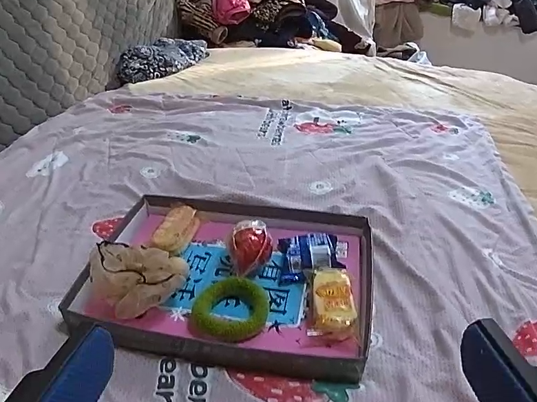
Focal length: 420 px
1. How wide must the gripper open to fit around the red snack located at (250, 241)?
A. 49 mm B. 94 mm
A
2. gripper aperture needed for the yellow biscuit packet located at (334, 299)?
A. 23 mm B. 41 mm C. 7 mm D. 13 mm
B
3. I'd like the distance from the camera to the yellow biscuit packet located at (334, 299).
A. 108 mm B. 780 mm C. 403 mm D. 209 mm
C
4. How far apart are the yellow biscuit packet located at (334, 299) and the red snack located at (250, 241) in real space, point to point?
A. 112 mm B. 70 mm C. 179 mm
A
